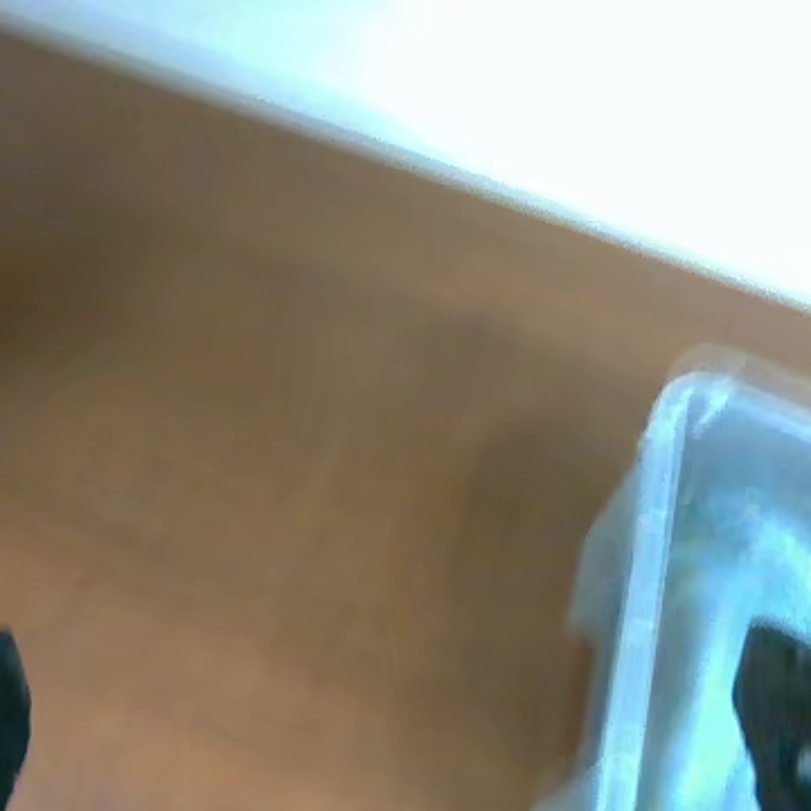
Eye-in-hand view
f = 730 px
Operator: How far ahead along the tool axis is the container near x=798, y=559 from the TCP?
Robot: 202 millimetres
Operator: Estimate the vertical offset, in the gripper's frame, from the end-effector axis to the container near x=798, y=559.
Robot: down 139 millimetres
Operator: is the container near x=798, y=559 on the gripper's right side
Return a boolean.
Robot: true
